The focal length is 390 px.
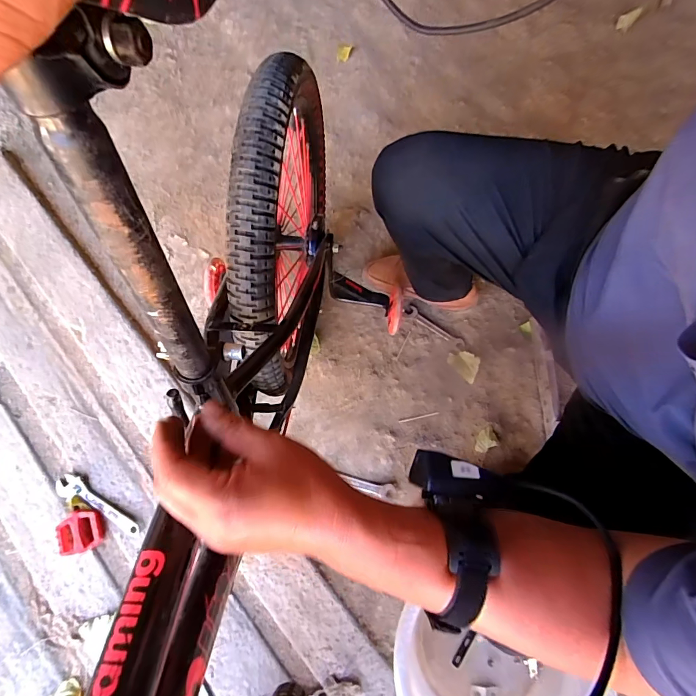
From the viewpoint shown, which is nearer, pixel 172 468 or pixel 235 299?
pixel 172 468

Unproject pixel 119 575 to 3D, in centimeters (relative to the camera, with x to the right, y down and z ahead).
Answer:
(-43.3, 43.0, 73.6)

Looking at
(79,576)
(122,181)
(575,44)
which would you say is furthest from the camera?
(575,44)

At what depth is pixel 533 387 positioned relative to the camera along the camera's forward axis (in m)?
0.836

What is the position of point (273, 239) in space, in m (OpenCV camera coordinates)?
(-0.079, -0.116, 0.413)

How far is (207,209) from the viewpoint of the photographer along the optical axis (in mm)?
958

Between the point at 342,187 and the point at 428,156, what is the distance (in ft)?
1.920

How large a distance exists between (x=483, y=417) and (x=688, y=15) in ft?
4.125

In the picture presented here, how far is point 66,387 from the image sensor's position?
826 mm

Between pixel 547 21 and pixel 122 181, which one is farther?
pixel 547 21

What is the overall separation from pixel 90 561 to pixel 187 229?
73.6cm

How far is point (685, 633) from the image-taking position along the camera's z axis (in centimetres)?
21.2

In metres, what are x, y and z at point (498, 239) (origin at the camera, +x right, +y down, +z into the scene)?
(0.174, -0.125, 0.450)

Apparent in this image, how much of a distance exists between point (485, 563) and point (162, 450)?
0.742ft

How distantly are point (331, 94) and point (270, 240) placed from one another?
849mm

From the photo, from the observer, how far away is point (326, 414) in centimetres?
83.9

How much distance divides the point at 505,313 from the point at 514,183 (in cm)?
51.6

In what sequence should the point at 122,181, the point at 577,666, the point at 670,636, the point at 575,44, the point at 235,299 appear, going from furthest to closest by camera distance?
1. the point at 575,44
2. the point at 235,299
3. the point at 577,666
4. the point at 670,636
5. the point at 122,181

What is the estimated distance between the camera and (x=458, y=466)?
306 mm

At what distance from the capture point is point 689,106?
0.965 metres

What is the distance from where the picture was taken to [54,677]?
691 mm

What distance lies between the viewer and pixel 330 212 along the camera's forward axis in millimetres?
964
